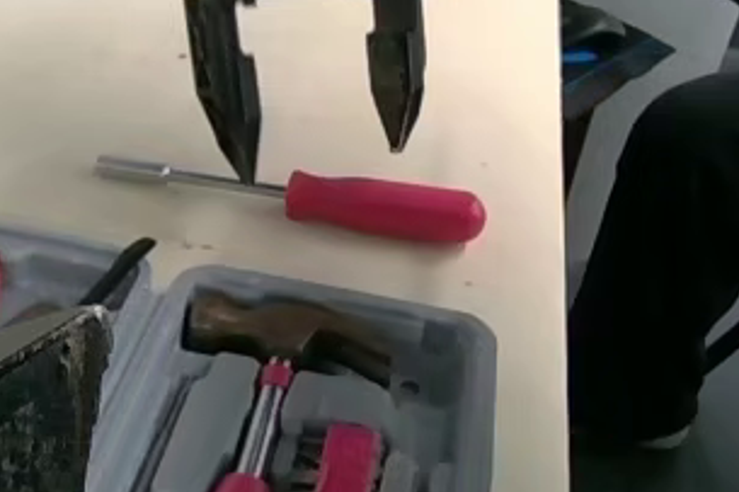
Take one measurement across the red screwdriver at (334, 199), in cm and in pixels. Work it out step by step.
True size ≈ 17.0 cm
Edges: (98, 163), (484, 223)
Apparent size = √((484 - 98)² + (223 - 163)²) = 391 px
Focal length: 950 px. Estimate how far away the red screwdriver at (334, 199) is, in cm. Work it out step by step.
Distance = focal length · true size / apparent size = 950 · 17.0 / 391 = 41.3 cm
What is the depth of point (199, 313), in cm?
33.1
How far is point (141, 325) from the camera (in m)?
0.321
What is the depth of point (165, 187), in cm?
41.4
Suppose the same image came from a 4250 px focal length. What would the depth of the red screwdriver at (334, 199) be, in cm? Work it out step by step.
Distance = focal length · true size / apparent size = 4250 · 17.0 / 391 = 184.8 cm
